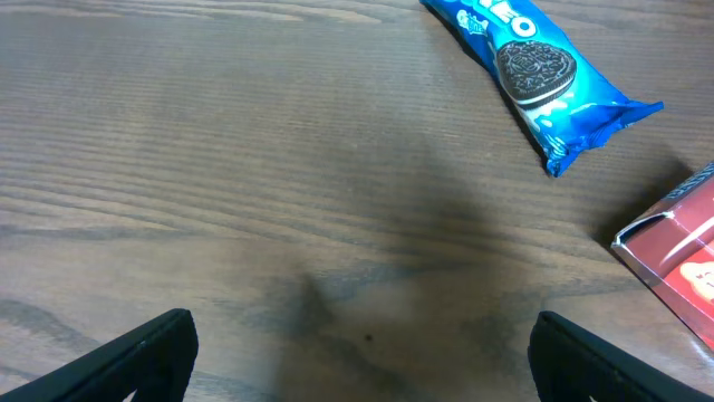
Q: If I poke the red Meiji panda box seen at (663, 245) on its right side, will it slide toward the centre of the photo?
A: yes
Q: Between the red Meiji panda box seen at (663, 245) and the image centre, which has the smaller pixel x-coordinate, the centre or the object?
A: the centre
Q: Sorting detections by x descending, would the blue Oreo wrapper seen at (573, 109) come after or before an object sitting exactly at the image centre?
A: before
